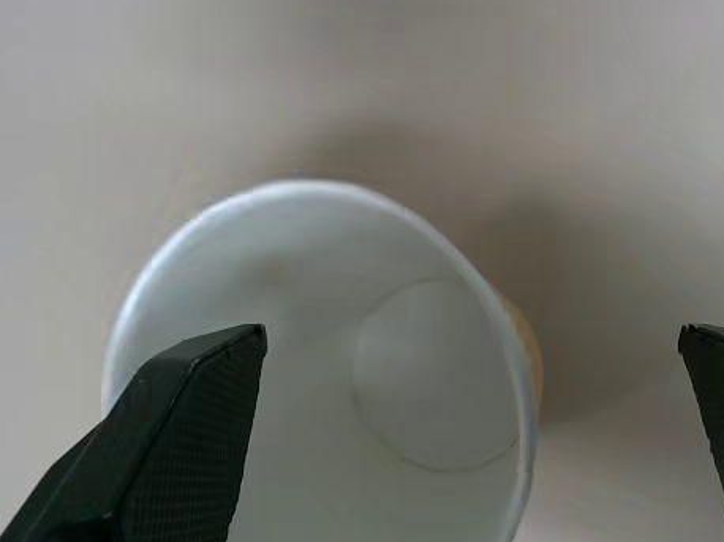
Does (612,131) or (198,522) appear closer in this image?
(198,522)

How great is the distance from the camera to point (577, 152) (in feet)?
0.527

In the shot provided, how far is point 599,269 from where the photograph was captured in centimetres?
15.6

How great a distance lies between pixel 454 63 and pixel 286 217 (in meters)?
0.095

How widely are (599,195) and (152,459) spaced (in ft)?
0.431

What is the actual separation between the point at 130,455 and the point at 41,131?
0.220 meters

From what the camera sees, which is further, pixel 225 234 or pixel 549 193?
pixel 549 193

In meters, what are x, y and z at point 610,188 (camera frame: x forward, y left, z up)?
(0.157, -0.064, 0.021)

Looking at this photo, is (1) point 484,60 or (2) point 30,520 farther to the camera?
(1) point 484,60

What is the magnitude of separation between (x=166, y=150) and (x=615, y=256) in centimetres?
15.0

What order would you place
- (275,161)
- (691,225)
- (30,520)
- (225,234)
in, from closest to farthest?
(30,520)
(225,234)
(691,225)
(275,161)

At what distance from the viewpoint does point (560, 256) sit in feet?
0.527

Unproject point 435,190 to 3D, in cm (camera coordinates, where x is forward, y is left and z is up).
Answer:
(17.6, -2.1, 2.3)

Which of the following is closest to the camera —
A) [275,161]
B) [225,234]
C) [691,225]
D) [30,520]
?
[30,520]

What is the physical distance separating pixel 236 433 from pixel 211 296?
31 millimetres

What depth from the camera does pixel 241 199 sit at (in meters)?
0.098

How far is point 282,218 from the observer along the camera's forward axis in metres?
0.104

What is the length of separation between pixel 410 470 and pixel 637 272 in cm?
7.6

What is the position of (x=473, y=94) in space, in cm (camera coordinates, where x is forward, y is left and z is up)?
(17.3, -3.1, 4.9)

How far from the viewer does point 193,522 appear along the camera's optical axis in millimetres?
72

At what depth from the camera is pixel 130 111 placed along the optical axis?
226 millimetres

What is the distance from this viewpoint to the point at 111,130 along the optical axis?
23.0cm

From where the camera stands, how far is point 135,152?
22.5 cm
